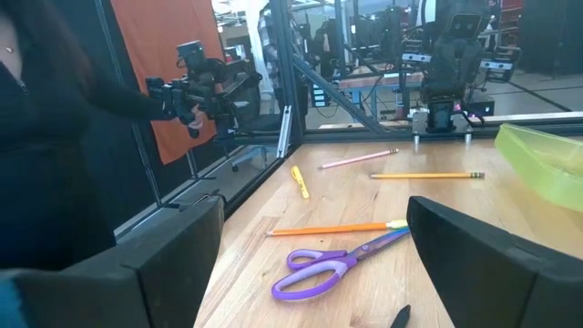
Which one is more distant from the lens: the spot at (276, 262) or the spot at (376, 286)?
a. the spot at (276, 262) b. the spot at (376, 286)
a
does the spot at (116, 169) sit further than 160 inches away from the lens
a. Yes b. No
b
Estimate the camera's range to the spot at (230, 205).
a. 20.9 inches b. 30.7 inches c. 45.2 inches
a
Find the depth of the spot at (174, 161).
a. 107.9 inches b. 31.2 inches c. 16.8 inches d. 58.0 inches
a
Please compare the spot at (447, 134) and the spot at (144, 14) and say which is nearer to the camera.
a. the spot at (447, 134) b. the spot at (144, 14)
a
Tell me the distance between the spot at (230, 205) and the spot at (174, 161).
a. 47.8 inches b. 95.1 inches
b
